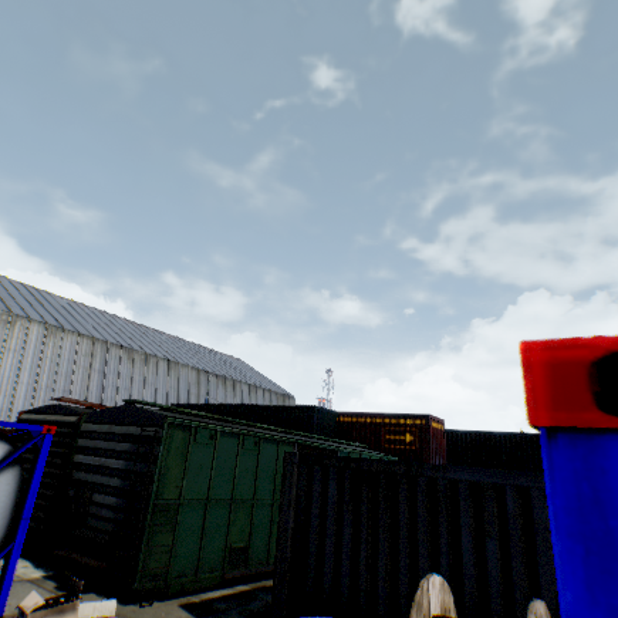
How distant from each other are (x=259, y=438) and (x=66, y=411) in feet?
17.7

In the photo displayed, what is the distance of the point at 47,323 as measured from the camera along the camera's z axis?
3608 cm

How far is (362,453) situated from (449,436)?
16.9 meters

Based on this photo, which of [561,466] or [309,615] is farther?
[309,615]

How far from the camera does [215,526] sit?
11.0m

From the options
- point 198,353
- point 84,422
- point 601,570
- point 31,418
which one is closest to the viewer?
point 601,570

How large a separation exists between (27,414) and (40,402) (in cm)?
2390

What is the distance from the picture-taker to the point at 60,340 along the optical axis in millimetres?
36603

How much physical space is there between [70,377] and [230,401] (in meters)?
19.9

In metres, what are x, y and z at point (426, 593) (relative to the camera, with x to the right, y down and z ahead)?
(1.23, 3.01, 5.23)

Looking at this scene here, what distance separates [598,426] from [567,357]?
10 centimetres

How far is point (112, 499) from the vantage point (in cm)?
1014

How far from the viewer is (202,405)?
3112 cm

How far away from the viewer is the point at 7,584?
7557 millimetres

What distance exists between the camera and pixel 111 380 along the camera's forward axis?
130 feet

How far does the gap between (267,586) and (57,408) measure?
734 cm

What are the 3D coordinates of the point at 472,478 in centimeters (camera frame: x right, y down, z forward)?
(221, 230, 665)

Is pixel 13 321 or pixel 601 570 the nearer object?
pixel 601 570

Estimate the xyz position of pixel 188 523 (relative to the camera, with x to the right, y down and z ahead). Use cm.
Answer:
(-272, 470, 1034)

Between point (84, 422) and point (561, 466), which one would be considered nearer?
point (561, 466)

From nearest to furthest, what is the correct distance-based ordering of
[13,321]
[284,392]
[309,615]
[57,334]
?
[309,615] < [13,321] < [57,334] < [284,392]

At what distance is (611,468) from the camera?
0.66 m

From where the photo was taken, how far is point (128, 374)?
4150cm
